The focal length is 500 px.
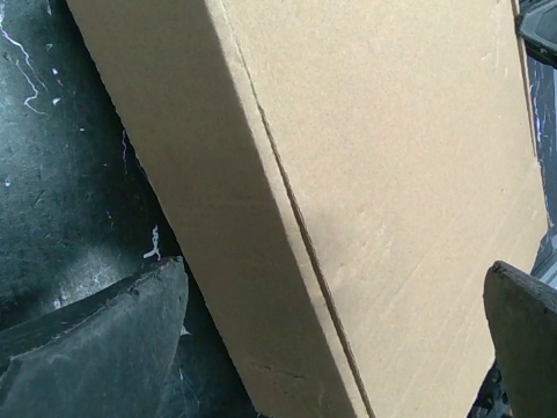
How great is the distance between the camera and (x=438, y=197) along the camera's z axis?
0.219 metres

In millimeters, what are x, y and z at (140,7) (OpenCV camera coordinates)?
(-37, -55, 143)

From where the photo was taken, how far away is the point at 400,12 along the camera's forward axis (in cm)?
19.5

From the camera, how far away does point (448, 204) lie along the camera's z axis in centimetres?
22.8

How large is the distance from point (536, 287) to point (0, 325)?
14.9 cm

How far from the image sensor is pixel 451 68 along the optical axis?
0.232 metres

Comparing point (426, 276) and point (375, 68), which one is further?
point (426, 276)

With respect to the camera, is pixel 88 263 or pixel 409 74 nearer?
pixel 88 263

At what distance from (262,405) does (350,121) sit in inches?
4.75

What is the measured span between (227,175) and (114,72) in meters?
0.050

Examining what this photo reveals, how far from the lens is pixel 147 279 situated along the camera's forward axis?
0.419ft

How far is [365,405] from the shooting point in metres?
0.176

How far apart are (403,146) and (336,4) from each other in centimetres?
6.2

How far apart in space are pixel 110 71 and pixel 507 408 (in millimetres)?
445

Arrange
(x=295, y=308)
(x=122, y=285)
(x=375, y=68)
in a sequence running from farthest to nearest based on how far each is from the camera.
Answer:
(x=375, y=68)
(x=295, y=308)
(x=122, y=285)

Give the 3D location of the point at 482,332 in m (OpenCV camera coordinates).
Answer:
(0.109, 0.066, 0.255)

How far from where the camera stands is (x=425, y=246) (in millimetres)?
209

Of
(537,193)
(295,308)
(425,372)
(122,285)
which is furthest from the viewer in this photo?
(537,193)

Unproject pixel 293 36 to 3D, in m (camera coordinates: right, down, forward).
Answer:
(0.005, -0.051, 0.149)

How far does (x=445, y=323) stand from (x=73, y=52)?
0.600 ft

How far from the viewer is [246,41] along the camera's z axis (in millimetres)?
136

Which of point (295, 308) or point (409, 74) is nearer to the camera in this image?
point (295, 308)

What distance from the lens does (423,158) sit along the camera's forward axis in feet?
0.684
